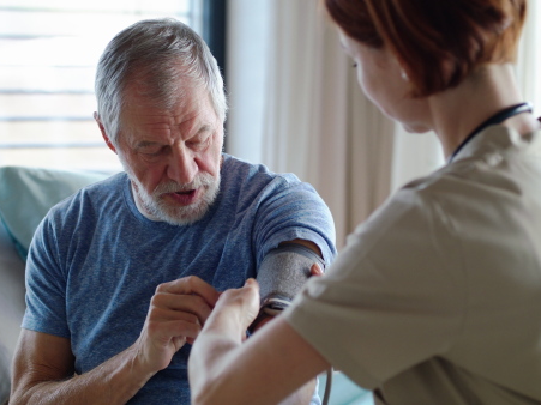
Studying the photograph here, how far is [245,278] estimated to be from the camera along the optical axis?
145 centimetres

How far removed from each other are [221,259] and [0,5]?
194 cm

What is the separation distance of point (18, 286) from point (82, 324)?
65cm

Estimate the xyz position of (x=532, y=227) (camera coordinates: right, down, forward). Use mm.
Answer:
(284, 27, 884)

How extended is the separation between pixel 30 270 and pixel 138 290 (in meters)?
0.29

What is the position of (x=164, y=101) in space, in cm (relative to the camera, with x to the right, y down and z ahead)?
(-20, -19, 149)

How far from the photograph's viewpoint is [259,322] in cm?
121

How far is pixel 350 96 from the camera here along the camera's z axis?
310 cm

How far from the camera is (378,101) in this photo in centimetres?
103

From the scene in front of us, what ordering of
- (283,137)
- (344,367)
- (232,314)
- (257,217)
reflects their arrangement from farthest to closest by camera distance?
(283,137) > (257,217) > (232,314) > (344,367)

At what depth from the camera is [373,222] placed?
0.90 meters

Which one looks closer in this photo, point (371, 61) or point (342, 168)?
point (371, 61)

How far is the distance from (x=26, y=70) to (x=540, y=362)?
2.55 m

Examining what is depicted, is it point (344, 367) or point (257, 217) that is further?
point (257, 217)

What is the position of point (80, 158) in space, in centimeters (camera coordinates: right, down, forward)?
(-76, -18, 321)

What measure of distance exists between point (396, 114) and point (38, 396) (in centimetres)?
92

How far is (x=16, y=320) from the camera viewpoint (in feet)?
6.69

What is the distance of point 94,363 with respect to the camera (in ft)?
5.07

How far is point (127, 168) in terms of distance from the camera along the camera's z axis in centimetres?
160

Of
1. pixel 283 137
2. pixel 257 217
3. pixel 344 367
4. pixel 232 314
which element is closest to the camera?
pixel 344 367

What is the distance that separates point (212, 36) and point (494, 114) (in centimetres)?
255

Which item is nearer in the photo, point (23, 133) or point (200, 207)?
point (200, 207)

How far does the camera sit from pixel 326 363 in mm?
893
